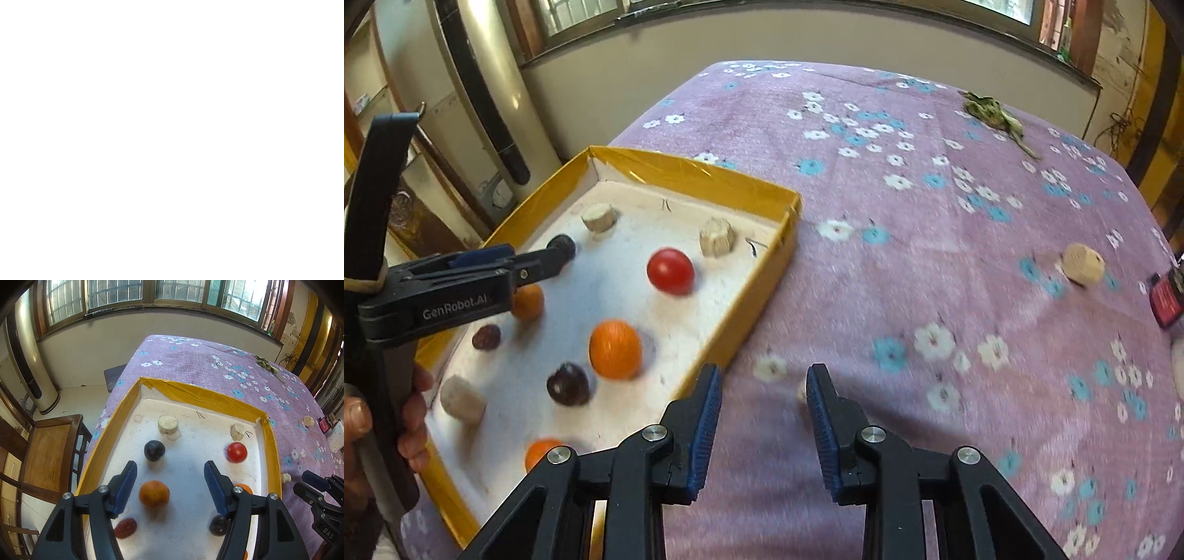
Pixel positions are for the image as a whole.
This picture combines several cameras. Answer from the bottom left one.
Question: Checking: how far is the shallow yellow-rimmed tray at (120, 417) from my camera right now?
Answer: Approximately 6.4 in

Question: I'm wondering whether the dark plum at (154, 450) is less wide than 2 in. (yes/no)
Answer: Yes

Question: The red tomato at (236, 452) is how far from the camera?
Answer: Approximately 6.2 in

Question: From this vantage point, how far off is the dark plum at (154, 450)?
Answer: Approximately 6.0 in

